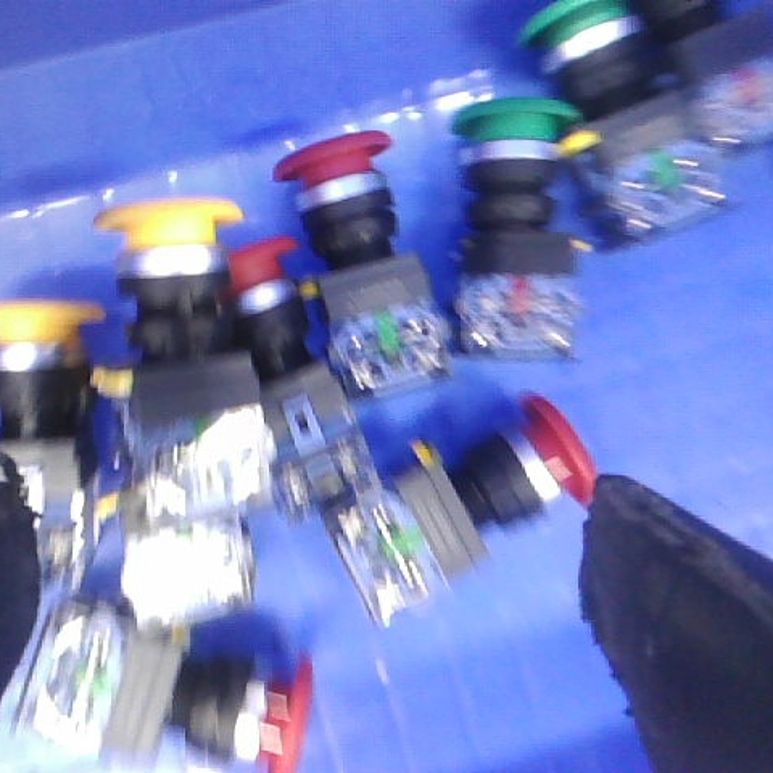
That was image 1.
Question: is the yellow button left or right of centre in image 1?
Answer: left

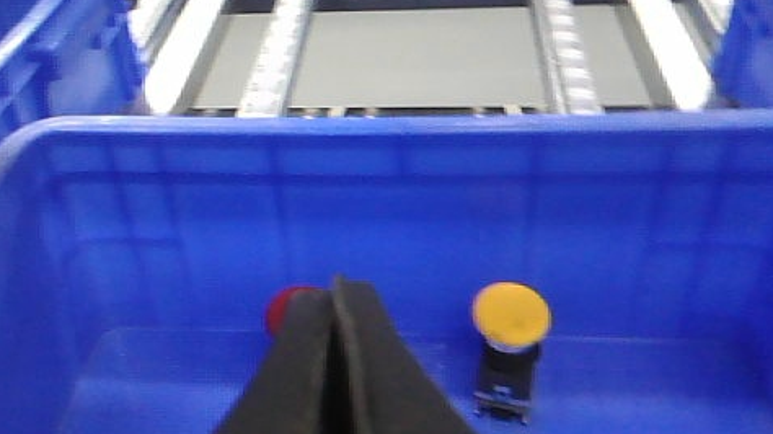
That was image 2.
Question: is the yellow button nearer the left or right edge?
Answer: right

